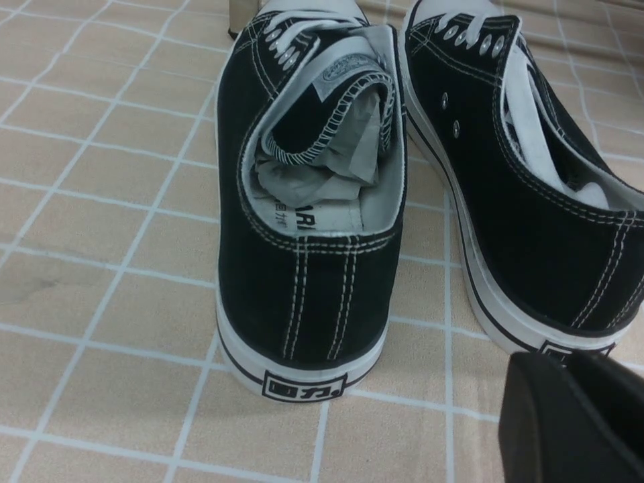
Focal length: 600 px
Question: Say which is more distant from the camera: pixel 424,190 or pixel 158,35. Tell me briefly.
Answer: Probably pixel 158,35.

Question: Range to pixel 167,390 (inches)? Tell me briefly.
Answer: Looks like 9.0 inches.

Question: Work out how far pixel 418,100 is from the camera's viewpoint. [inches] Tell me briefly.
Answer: The depth is 13.5 inches.

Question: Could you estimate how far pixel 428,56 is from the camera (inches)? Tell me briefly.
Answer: Roughly 13.4 inches from the viewpoint.

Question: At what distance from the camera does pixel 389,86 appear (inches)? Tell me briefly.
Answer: 9.4 inches, roughly.

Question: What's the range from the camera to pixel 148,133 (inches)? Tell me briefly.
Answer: The depth is 13.1 inches.

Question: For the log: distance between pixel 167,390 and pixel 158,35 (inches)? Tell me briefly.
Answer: Best guess: 10.5 inches.

